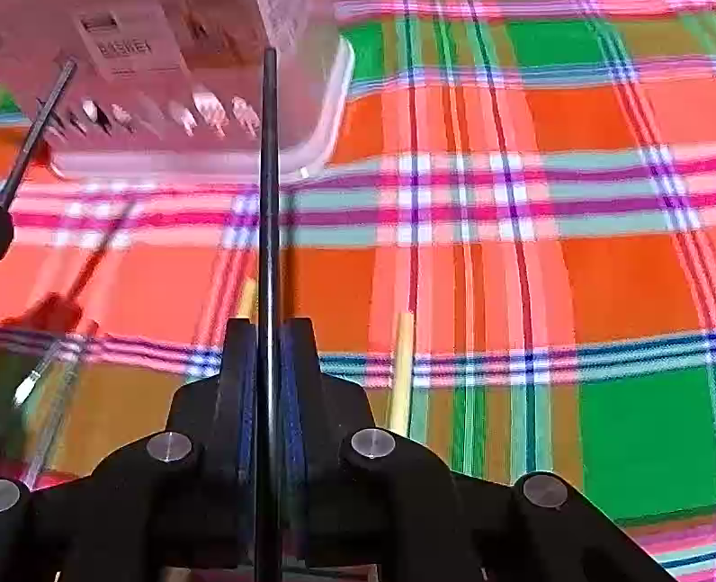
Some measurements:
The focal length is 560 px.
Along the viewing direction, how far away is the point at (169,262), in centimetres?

~20.1 centimetres.

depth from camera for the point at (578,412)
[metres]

~0.150 metres.

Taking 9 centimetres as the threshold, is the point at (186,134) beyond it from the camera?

Yes.

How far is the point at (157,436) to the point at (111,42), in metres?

~0.153 metres.

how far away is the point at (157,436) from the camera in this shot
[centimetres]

~7.9 centimetres.

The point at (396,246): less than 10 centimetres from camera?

No.

